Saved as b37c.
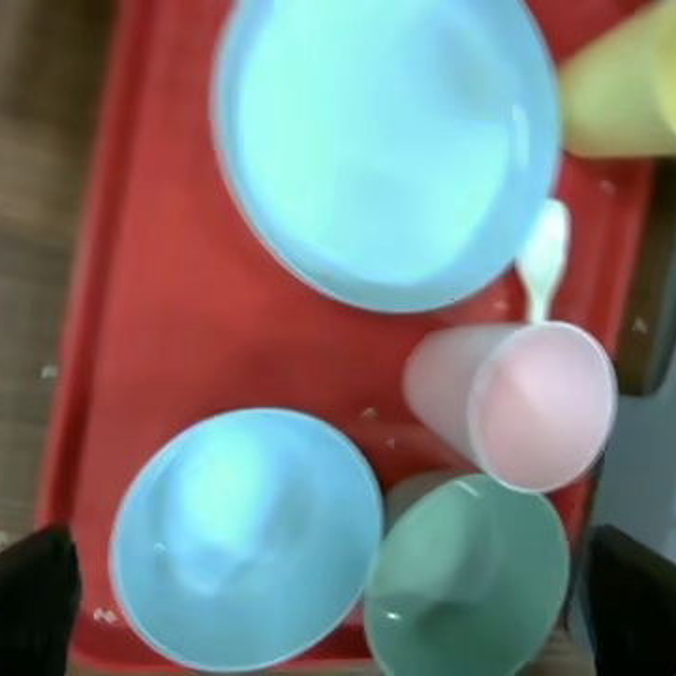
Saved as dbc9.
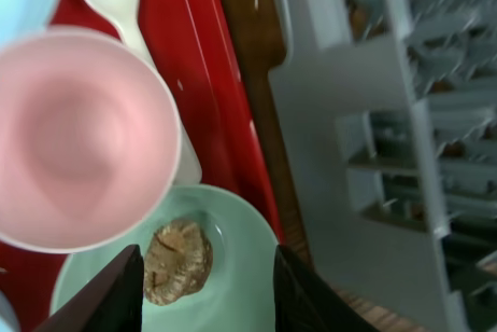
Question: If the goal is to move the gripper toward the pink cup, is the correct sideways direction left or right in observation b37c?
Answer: right

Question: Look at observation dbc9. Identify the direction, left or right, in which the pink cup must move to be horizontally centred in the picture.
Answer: right

